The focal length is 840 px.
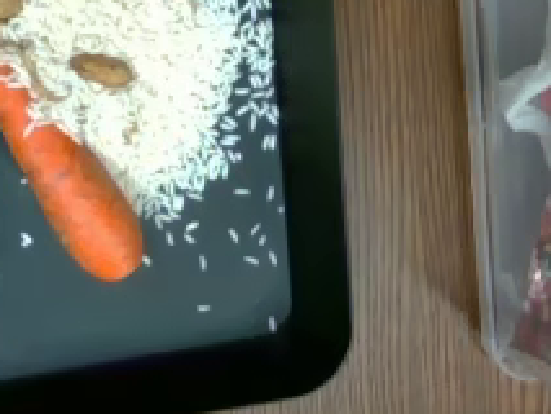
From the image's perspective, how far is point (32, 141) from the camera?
0.291 m

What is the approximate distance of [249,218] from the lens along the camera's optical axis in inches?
13.71

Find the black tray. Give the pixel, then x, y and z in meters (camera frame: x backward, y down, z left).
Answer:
(314, 107), at (-0.347, -0.040, -0.014)

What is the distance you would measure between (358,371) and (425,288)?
0.047m

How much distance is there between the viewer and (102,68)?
0.297 m

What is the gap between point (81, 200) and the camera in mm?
301

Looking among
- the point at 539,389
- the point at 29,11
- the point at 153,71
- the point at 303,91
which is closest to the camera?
the point at 29,11

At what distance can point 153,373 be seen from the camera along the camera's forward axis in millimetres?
348

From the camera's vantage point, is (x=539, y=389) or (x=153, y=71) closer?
(x=153, y=71)

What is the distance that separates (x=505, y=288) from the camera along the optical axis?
383 mm

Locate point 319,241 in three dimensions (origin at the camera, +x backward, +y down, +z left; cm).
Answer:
(-36.0, 1.4, -1.7)

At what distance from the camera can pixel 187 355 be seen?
1.157 ft

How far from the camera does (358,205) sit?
0.366 metres

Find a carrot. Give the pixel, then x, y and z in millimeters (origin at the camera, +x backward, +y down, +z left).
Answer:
(37, 159), at (-294, -17, 86)

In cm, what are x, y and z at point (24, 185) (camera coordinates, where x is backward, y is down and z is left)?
(-31.3, -0.8, 9.7)

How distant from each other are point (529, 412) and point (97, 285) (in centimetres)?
21.5

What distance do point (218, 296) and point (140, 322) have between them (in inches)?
1.34

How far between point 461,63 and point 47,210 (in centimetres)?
18.4
